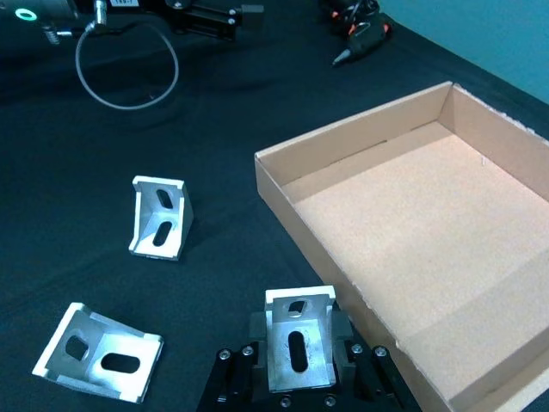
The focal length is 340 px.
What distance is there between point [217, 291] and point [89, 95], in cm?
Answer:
27.7
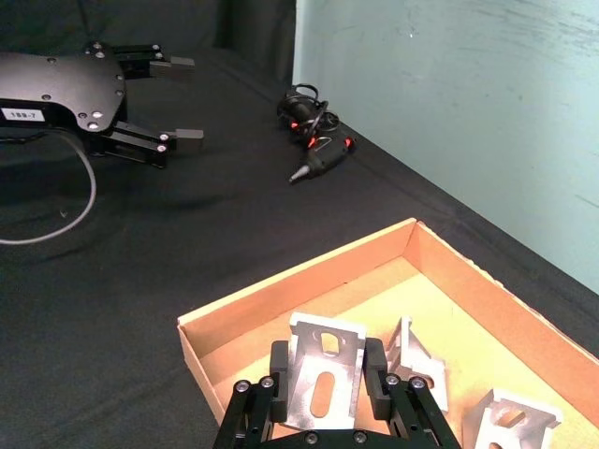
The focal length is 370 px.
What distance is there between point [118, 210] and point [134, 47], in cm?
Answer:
13.5
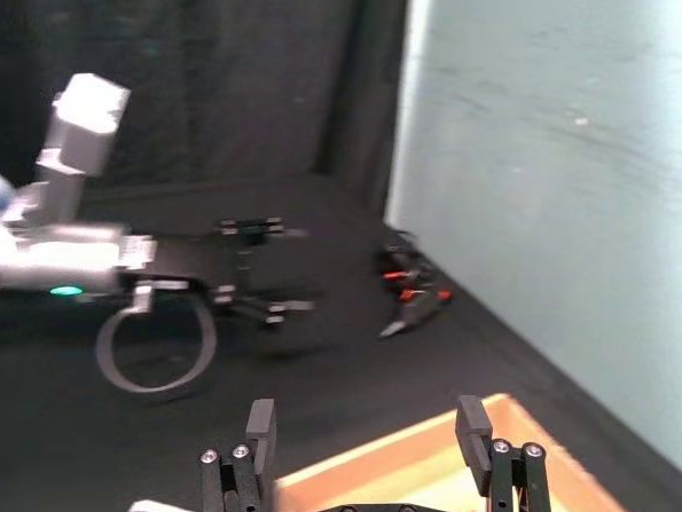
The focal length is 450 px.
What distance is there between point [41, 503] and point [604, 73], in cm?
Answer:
80.6
